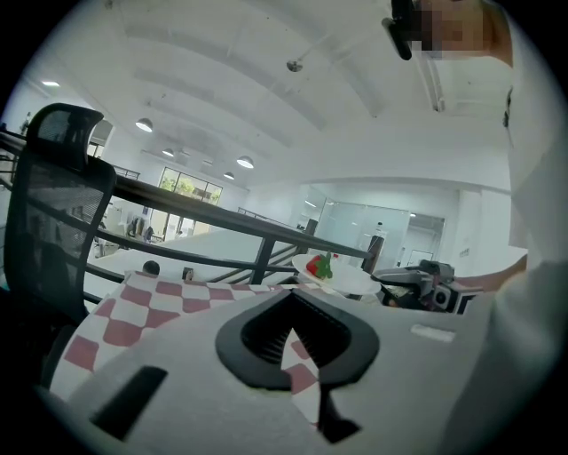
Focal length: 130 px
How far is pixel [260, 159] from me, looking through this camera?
16.6 ft
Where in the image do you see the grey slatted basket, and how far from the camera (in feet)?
No grey slatted basket in view, so I can't say.
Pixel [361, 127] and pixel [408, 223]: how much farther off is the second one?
2.2 ft
